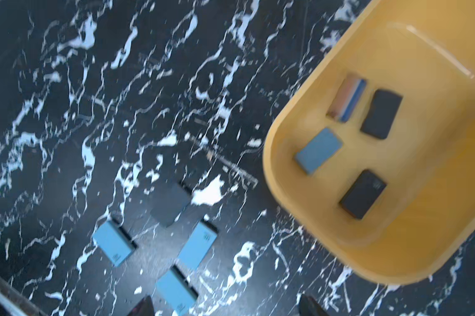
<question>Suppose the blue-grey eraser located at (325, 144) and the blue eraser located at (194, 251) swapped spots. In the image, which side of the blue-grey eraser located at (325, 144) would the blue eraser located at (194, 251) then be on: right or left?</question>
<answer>right</answer>
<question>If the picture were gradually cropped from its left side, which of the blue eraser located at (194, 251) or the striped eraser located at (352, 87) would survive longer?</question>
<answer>the striped eraser</answer>
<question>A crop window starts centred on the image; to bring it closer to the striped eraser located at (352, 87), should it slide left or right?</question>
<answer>right</answer>
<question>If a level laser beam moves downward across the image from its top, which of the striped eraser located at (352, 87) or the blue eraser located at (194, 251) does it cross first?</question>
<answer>the striped eraser</answer>
